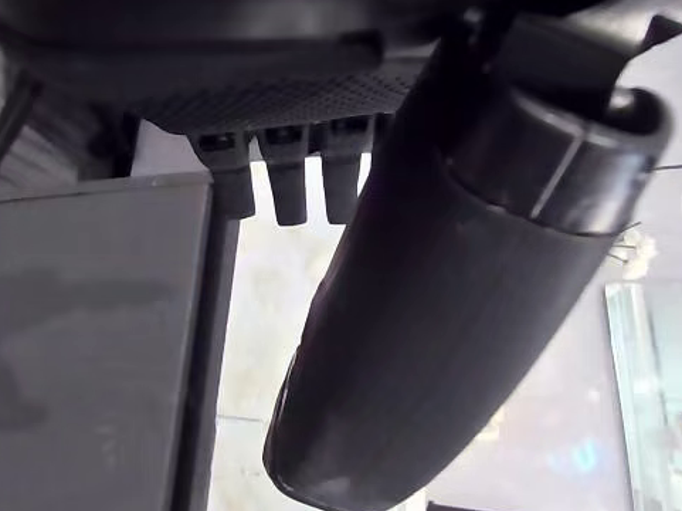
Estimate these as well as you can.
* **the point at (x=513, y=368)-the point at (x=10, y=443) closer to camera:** the point at (x=513, y=368)
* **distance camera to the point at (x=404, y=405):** 6.6 cm
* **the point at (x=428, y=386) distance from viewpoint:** 6.3 cm
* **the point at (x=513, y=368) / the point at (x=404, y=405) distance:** 1.7 cm
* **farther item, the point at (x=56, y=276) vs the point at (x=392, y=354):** the point at (x=56, y=276)
